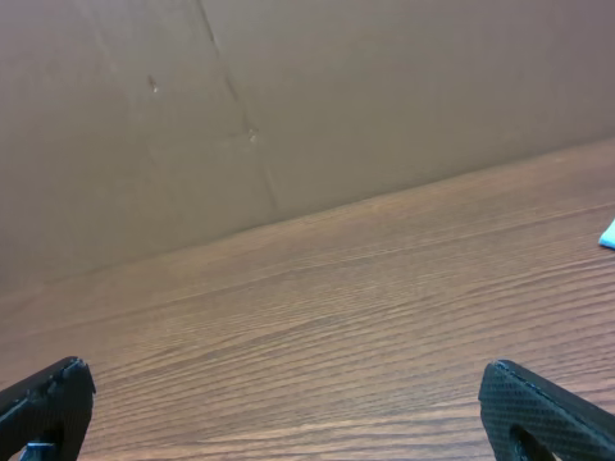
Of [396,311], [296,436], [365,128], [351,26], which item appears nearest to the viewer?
[296,436]

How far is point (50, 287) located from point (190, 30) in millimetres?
493

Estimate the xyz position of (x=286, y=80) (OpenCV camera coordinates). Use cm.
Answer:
(-2.9, -20.2, 55.6)

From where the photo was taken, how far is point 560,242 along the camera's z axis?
0.411 metres

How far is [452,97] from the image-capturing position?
1.872 feet

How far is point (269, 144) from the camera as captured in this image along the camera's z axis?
1.960ft

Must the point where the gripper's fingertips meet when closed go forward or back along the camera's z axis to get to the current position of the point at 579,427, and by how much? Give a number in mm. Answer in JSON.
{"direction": "back", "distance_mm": 28}

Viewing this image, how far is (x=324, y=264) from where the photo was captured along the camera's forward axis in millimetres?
503

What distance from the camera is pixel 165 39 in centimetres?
52.8

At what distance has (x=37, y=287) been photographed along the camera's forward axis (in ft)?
2.327

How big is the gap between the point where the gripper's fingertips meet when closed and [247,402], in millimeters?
273

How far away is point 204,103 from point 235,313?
0.295 m

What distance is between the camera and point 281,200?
63.8cm

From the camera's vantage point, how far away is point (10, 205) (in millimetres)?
637

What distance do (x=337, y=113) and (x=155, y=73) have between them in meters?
0.253

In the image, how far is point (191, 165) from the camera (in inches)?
24.02

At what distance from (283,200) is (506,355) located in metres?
0.398

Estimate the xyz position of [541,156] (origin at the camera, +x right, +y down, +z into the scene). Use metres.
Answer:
(0.322, -0.102, 0.588)

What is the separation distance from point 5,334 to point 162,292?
9.86 inches

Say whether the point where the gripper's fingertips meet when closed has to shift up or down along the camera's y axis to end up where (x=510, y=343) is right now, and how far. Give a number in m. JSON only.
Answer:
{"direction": "down", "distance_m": 0.051}

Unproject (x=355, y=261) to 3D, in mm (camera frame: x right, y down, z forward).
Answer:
(55, 36, 487)

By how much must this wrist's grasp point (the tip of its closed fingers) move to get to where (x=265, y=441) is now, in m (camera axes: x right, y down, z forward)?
(-0.026, 0.121, 0.209)

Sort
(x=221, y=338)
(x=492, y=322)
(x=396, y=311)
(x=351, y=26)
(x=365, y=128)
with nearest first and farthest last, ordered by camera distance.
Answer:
1. (x=492, y=322)
2. (x=396, y=311)
3. (x=221, y=338)
4. (x=351, y=26)
5. (x=365, y=128)

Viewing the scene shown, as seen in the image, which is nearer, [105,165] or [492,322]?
[492,322]

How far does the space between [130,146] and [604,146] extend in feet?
2.129

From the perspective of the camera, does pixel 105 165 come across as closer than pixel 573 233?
No

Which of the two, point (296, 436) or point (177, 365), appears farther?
point (177, 365)
